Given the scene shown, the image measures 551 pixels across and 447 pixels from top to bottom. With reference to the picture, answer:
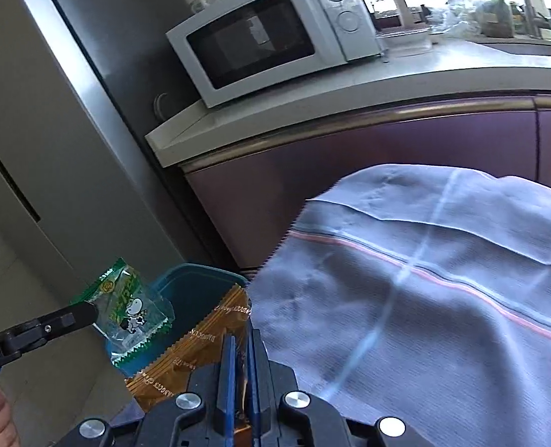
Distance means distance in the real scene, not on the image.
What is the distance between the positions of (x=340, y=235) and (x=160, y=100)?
623 mm

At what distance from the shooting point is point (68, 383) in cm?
110.2

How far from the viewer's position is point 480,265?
0.639ft

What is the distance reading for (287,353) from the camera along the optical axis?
20.3cm

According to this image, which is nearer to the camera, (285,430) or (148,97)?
(285,430)

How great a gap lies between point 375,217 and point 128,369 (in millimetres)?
246

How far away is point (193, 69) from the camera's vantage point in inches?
27.78

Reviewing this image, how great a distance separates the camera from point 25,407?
85.1cm

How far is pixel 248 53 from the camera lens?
0.654 metres

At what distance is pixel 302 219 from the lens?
0.319 meters

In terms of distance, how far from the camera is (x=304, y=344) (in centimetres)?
20.5

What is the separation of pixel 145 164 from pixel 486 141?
68.1cm

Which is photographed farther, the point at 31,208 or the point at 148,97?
the point at 31,208

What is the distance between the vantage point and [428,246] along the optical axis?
22.7cm

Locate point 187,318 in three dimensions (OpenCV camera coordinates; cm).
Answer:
(-14.9, 16.1, 48.6)

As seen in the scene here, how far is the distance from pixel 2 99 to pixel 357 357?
0.907 metres

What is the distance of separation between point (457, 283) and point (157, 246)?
64.9 cm

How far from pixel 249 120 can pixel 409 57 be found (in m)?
0.381

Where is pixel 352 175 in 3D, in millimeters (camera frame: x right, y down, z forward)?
(94, -60, 365)

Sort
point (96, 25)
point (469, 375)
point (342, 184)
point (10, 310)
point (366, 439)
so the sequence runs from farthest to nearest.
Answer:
point (10, 310)
point (96, 25)
point (342, 184)
point (469, 375)
point (366, 439)

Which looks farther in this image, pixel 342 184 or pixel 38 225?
pixel 38 225

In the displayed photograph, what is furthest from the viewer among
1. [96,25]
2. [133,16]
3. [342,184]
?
[133,16]

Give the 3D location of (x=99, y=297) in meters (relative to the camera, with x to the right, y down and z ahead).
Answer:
(-0.131, 0.053, 0.197)
